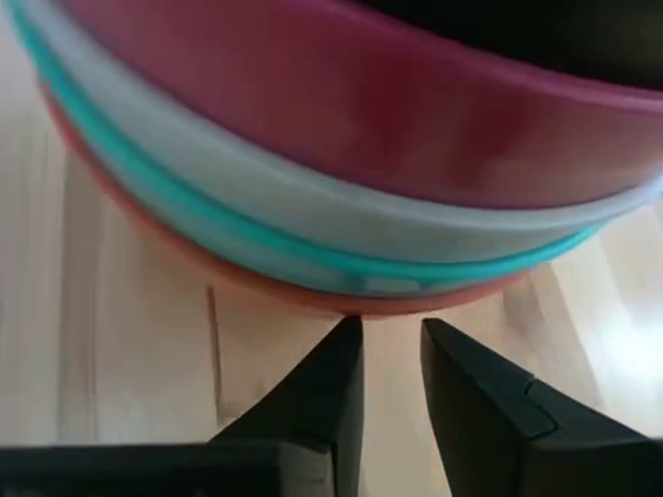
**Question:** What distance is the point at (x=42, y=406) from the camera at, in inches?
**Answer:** 5.6 in

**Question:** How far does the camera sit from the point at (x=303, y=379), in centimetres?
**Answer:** 7.4 cm

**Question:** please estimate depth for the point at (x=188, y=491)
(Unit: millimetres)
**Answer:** 35 mm

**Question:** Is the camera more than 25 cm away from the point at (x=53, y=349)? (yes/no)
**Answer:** no

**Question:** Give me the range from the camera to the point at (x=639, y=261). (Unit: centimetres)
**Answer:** 22.0 cm

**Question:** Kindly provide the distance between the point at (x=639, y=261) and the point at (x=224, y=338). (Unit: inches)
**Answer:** 7.5 in

